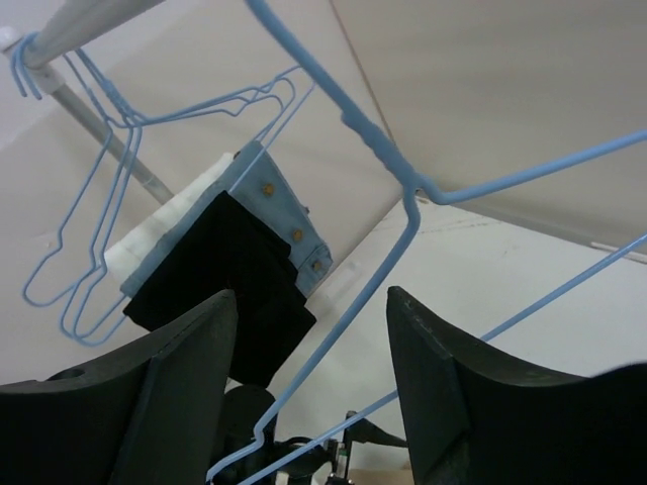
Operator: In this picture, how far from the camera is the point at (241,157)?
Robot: 503 millimetres
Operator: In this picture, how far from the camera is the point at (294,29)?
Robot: 670 millimetres
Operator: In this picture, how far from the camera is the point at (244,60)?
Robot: 640 millimetres
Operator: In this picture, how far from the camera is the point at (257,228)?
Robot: 485 millimetres
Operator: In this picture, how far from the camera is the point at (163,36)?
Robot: 564 millimetres
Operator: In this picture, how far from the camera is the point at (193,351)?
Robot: 98 millimetres
